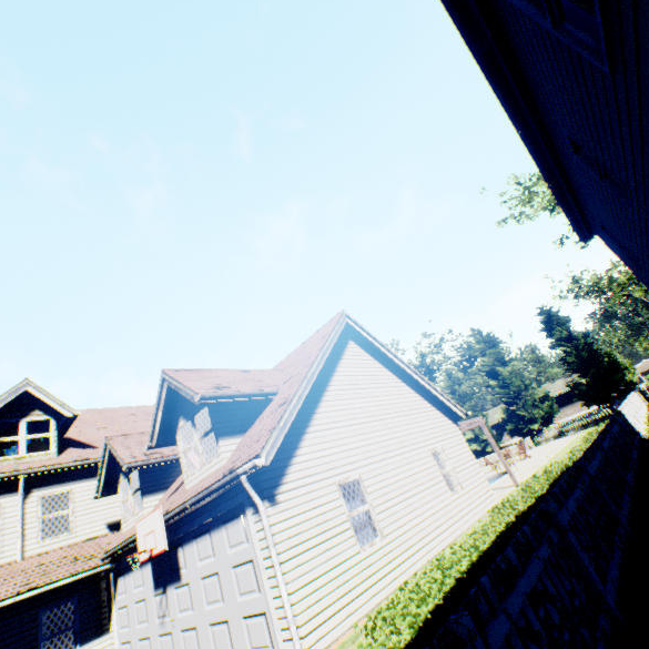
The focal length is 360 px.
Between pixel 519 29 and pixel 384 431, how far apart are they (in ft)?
32.2

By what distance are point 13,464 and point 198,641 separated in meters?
9.57

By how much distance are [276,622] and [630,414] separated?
17.1m

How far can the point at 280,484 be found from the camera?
7.65 m

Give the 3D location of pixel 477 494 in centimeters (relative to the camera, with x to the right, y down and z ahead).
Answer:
(549, 610, 1290)

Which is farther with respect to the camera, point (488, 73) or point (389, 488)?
point (389, 488)

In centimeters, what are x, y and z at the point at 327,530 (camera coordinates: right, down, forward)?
(7, 452, 780)

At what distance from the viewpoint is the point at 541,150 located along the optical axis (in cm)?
758

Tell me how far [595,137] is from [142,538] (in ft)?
43.3

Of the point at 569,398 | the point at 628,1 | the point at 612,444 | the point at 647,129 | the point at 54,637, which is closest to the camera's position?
the point at 628,1

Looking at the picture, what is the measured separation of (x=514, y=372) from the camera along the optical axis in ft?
130

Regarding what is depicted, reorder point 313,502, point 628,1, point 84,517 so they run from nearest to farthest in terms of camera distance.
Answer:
point 628,1, point 313,502, point 84,517

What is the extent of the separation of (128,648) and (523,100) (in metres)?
17.5

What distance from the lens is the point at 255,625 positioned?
715 cm

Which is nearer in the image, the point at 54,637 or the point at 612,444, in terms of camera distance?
the point at 612,444

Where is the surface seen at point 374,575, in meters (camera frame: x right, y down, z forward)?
(1.11, 5.59, 7.97)

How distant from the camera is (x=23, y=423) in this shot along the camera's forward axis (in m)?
13.5

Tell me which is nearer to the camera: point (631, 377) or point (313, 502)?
point (313, 502)

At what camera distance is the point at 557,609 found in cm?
324

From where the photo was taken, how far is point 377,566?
816cm

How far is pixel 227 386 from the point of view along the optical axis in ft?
31.9

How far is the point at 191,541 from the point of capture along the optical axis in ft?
29.7

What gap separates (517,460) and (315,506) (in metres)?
25.6
